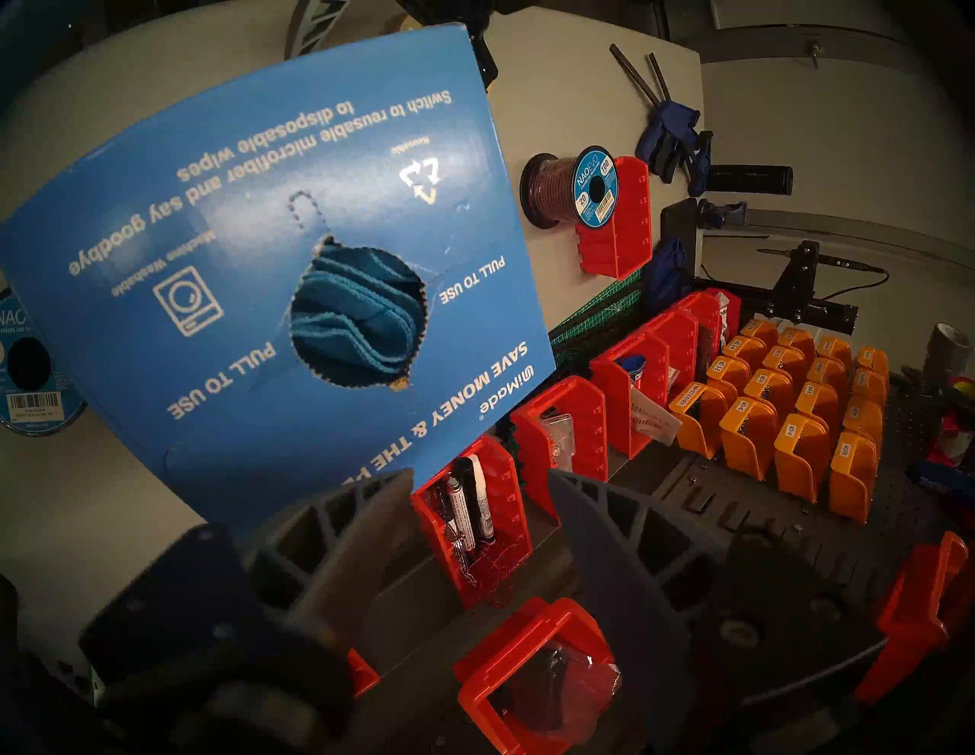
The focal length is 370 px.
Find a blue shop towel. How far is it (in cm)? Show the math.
Pixel: (359, 322)
Edges: (334, 384), (381, 250)
Apparent size = √((381 − 334)² + (384 − 250)²) = 142 px
Real size ≈ 5.4 cm
Distance = focal length × real size / apparent size = 370 × 5.4 / 142 = 14.1 cm
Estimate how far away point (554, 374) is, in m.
0.614
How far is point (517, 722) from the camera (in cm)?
27.6
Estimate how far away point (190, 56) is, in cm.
21.6
